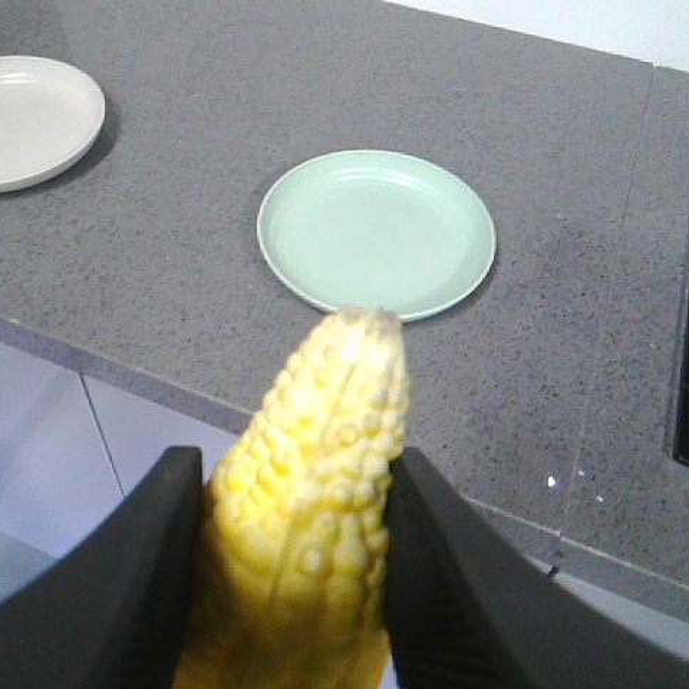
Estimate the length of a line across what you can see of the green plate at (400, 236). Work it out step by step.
True size ≈ 20.0 cm
Opposite edges: (257, 216), (495, 250)
Apparent size = sqrt((495 - 257)^2 + (250 - 216)^2) = 240 px
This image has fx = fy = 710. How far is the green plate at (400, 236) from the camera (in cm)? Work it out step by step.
Distance from the camera = focal length * true size / apparent size = 710 * 20.0 / 240 = 59.2 cm
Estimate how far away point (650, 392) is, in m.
0.532
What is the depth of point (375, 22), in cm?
85.4
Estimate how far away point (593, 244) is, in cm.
62.8
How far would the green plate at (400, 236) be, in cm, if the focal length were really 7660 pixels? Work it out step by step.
Distance from the camera = focal length * true size / apparent size = 7660 * 20.0 / 240 = 638.3 cm
